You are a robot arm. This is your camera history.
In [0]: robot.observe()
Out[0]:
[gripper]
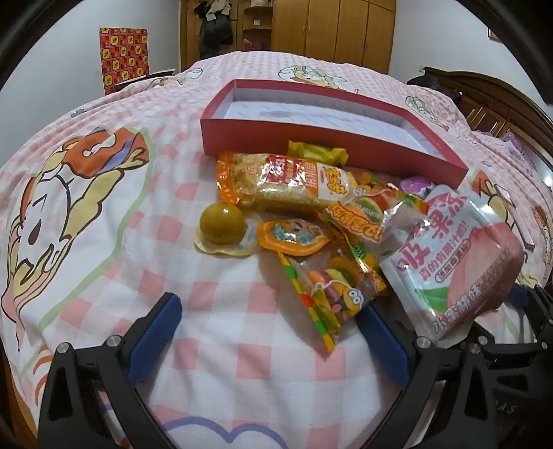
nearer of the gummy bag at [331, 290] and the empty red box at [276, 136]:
the gummy bag
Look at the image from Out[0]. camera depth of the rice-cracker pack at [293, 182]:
124 mm
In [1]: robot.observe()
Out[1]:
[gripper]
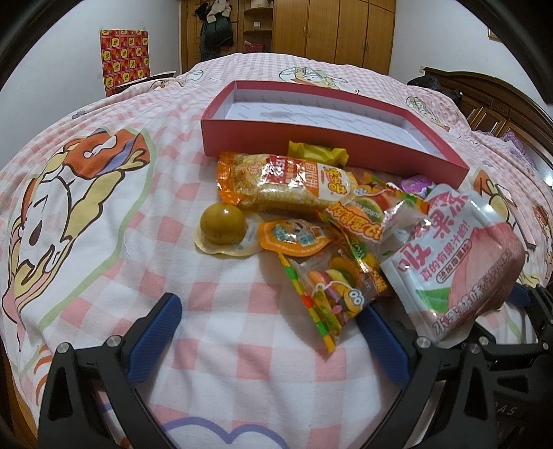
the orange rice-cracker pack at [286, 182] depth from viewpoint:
124 mm
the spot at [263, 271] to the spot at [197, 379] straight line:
64 mm
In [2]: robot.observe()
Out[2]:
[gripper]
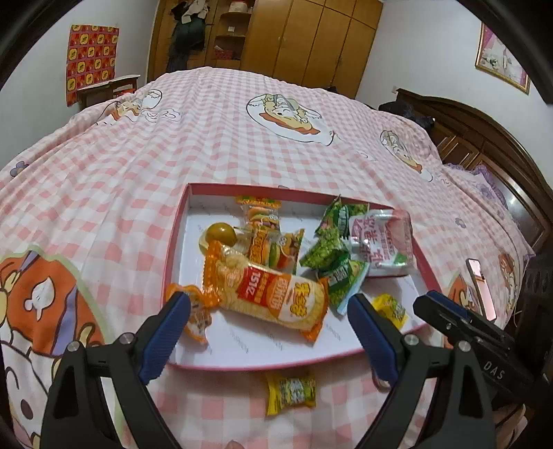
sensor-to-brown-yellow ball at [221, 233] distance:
187 mm
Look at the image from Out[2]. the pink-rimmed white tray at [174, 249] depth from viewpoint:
161 mm
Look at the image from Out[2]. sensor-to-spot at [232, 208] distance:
229 mm
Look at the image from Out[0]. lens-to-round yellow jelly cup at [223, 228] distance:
117 mm
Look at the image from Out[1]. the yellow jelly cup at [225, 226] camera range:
117 mm
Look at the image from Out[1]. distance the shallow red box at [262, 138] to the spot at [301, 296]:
114 mm
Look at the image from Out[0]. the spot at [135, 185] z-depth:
143 mm
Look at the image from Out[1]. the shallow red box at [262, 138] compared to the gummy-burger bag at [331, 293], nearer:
the gummy-burger bag
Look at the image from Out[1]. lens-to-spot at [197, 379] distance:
69 mm
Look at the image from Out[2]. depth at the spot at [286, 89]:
712 mm
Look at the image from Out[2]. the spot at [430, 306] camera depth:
124 mm
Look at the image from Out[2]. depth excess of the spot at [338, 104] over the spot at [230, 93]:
159 mm
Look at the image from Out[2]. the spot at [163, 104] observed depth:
469 mm
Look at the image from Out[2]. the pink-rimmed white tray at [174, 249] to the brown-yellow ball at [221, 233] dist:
45 mm
